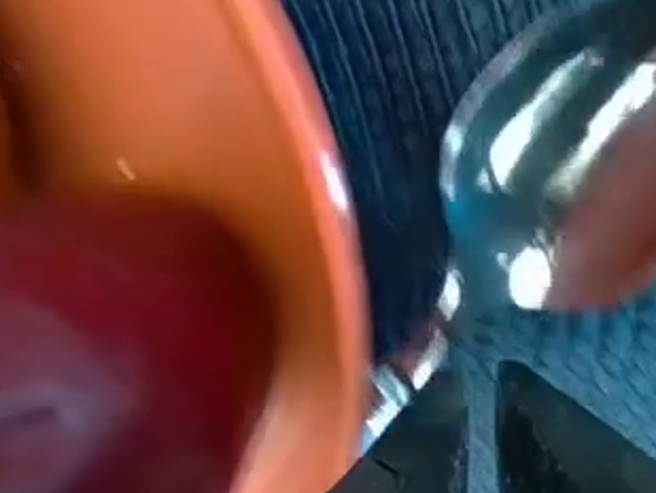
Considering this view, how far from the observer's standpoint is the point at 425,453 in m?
0.069

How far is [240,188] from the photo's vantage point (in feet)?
0.339

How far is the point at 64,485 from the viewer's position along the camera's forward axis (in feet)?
0.278

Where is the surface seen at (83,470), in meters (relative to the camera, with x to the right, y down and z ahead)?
(-0.029, 0.027, 0.086)

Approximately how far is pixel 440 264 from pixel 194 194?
4.0 centimetres

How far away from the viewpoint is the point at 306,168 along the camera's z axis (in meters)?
0.081

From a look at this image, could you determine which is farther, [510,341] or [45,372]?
[510,341]

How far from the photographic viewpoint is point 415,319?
0.111 metres

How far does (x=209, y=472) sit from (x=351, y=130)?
2.09 inches

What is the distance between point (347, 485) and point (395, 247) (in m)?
0.050

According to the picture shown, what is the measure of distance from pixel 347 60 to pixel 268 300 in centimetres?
3.8

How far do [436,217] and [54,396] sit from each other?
0.057 m

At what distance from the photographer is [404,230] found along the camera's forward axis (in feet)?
0.350

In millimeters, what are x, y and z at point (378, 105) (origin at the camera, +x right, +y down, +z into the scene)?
(8, -20, 100)

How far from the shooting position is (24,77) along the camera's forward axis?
4.61 inches

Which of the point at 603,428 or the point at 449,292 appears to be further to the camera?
the point at 449,292

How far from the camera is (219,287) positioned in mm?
101

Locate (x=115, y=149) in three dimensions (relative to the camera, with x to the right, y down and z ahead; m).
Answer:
(-0.033, -0.015, 0.114)

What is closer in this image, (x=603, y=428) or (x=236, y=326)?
(x=603, y=428)

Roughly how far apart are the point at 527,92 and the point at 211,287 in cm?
5.1

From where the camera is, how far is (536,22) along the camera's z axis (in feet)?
0.292
